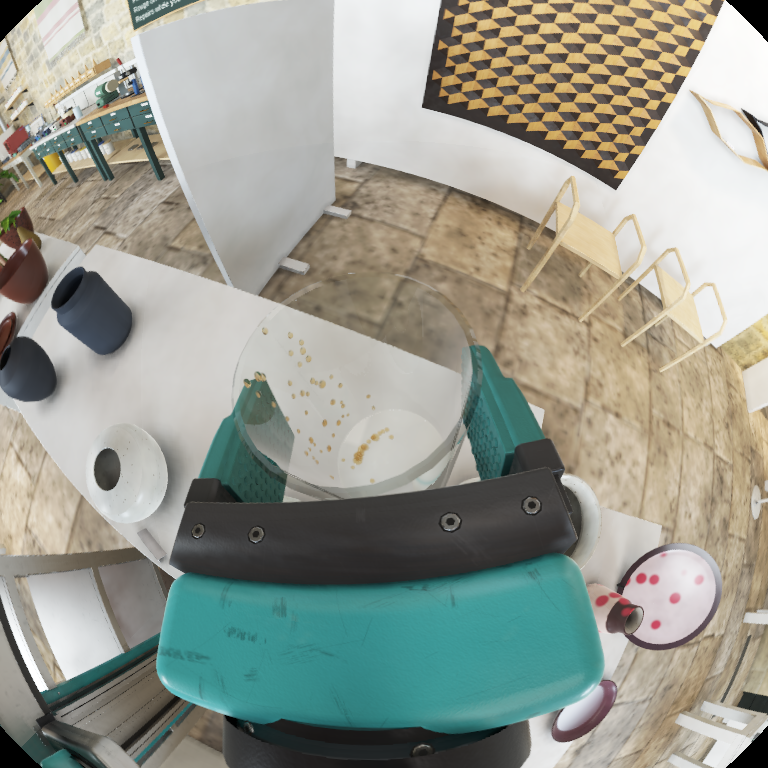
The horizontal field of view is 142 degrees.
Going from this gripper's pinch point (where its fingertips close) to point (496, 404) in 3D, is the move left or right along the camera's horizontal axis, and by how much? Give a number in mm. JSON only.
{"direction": "right", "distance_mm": 41}

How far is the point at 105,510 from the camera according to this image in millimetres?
269

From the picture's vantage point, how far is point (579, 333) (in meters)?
1.515

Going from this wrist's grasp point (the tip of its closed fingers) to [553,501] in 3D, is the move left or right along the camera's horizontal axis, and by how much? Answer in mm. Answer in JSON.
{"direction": "right", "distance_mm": 43}

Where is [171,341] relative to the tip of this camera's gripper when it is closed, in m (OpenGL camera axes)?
(-0.378, 0.082, -0.335)

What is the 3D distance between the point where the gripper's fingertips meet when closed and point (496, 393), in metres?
0.057

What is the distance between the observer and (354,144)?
1663mm

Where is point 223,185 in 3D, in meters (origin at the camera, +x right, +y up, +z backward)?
(-0.567, 0.701, -0.835)

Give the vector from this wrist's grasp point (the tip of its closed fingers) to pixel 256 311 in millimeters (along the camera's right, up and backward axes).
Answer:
(-216, 132, -368)

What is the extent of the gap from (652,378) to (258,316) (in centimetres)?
217.8

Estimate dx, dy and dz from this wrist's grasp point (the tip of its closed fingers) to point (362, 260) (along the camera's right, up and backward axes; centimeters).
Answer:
(-10.7, 65.8, -141.7)

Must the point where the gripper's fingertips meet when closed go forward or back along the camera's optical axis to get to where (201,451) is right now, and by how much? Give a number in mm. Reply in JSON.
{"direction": "forward", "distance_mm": 276}

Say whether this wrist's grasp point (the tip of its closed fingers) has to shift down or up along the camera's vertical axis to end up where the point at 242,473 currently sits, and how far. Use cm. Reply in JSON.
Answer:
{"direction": "down", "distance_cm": 2.3}

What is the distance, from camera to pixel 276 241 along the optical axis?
135.5 centimetres

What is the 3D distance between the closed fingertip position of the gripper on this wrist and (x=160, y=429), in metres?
0.459

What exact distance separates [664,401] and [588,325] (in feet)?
2.503

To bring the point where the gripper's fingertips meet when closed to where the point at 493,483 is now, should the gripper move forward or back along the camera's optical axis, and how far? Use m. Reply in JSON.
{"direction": "back", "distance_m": 0.068}

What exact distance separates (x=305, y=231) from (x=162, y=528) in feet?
5.392

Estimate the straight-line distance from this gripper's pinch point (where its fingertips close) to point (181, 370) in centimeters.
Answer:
46.5

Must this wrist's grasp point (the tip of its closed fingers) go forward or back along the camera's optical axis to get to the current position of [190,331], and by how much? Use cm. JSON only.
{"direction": "forward", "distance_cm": 34.5}
